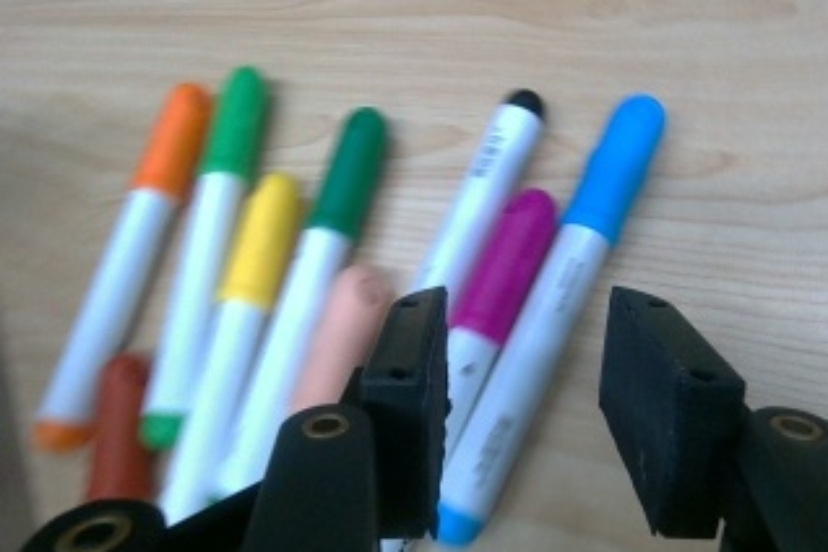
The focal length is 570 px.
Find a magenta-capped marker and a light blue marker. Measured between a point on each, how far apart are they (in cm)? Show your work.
Magenta-capped marker: pixel (488, 305), depth ~ 15.3 cm
Light blue marker: pixel (615, 175), depth ~ 15.8 cm
Difference in the image plane ~ 5.1 cm
Depth difference = 15.8 - 15.3 = 0.5 cm
Distance = sqrt(difference in the image plane**2 + depth difference**2) = sqrt(5.1**2 + 0.5**2) = 5.1 cm
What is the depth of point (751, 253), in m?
0.156
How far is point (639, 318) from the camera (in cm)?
9.0
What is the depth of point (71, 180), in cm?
22.6
